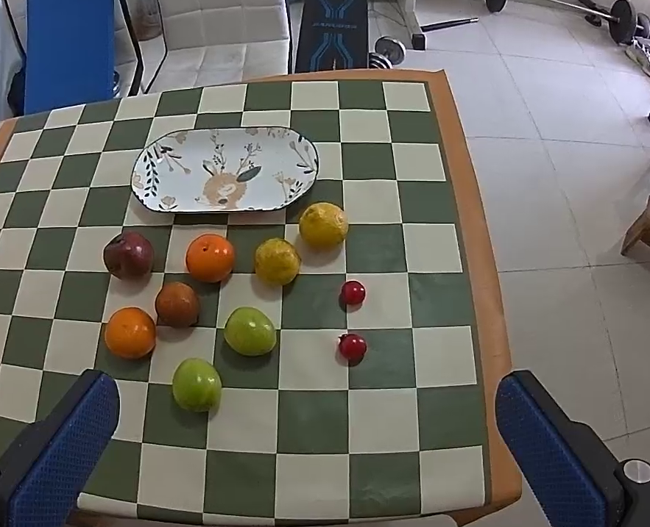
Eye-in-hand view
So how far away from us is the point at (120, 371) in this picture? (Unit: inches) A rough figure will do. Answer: Approximately 20 in.
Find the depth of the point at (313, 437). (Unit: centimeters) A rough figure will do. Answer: Approximately 48 cm.
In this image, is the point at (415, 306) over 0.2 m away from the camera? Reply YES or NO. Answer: YES.
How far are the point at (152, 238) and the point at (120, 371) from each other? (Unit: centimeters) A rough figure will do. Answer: Approximately 19 cm.
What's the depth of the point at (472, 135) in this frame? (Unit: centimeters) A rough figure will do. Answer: Approximately 168 cm.
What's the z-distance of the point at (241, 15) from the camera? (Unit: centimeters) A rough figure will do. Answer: Approximately 121 cm.
